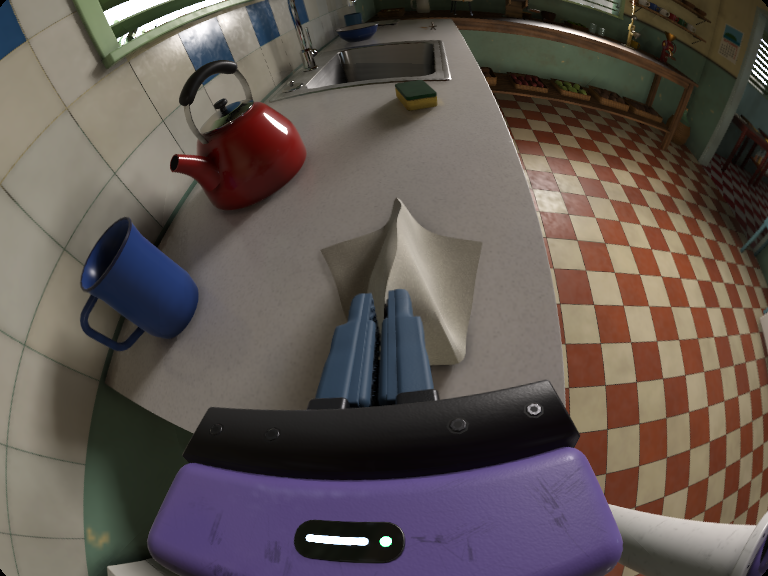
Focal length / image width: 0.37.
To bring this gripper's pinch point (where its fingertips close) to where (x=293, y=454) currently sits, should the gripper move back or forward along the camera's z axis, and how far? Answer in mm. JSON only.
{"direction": "back", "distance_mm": 99}

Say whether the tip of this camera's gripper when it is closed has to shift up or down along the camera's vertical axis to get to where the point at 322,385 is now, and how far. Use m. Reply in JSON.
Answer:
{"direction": "down", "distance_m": 0.017}

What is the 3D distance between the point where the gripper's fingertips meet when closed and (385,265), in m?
0.039

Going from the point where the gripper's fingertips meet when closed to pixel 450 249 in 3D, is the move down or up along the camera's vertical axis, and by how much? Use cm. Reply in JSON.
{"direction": "up", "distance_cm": 5.7}

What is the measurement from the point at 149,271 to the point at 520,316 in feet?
1.321

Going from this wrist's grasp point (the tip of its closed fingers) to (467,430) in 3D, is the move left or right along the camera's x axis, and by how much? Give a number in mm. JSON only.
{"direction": "right", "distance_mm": 18}

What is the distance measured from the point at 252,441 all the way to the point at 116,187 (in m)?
0.513

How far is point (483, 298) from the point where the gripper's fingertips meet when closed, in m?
0.161

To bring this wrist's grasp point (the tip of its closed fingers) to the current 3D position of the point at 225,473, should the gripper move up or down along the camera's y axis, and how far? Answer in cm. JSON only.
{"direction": "down", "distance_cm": 2.8}

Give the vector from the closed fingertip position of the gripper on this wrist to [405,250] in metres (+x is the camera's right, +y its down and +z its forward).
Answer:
(0.015, -0.040, 0.043)

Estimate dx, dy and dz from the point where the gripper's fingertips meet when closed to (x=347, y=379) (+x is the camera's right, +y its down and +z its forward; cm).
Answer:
(-1.2, 1.5, -6.4)

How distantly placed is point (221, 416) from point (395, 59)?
4.130ft

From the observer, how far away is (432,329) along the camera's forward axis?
0.209 metres

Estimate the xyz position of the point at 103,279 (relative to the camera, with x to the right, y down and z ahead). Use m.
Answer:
(-0.285, -0.009, 0.192)

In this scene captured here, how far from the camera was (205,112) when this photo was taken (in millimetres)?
466

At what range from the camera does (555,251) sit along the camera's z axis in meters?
1.320

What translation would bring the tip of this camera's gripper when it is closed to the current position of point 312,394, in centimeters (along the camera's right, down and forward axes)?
(-6.8, 8.7, 10.1)

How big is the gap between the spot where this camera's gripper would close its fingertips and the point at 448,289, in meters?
0.146

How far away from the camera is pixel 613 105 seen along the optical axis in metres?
1.670

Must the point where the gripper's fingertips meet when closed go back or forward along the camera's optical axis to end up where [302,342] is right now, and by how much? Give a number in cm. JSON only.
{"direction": "forward", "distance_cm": 13.0}
